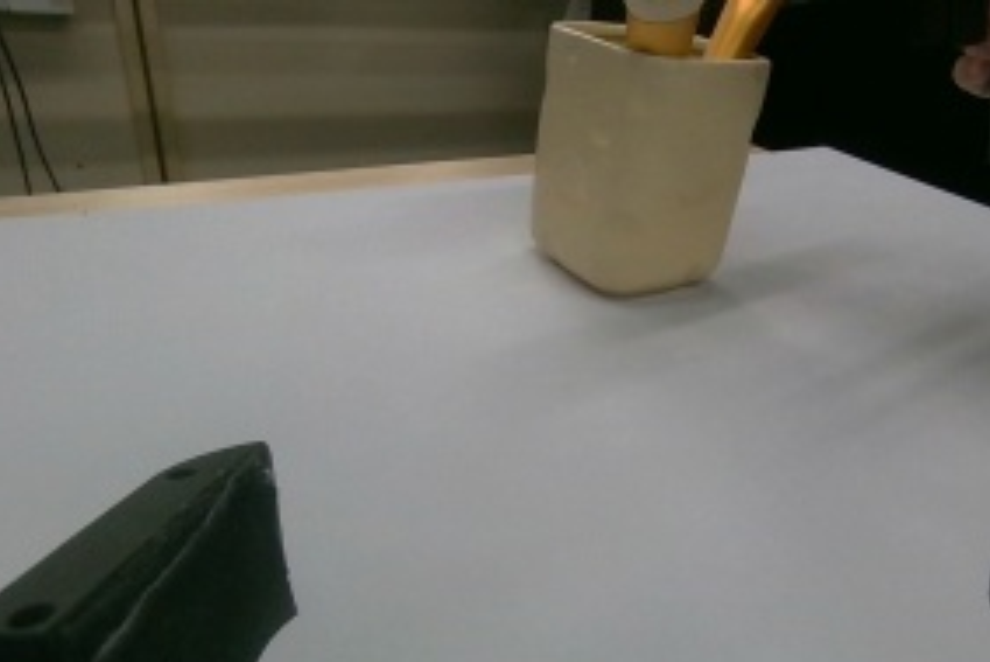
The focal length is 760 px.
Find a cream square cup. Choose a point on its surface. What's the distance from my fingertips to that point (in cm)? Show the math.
Where the fingertips would meet: pixel (629, 471), depth ≈ 11.4 cm
Cream square cup: pixel (648, 117), depth ≈ 31.3 cm
Ahead = object depth − fingertip depth = 31.3 − 11.4 = 19.9 cm
Right of the fingertips ≈ 2.5 cm
Down from the fingertips ≈ -13.3 cm
Total distance = √(ahead² + right² + down²) = √(19.9² + 2.5² + (-13.3)²) = 24.1 cm
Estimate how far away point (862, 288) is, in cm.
41.9
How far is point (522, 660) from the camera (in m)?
0.187
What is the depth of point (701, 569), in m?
0.221
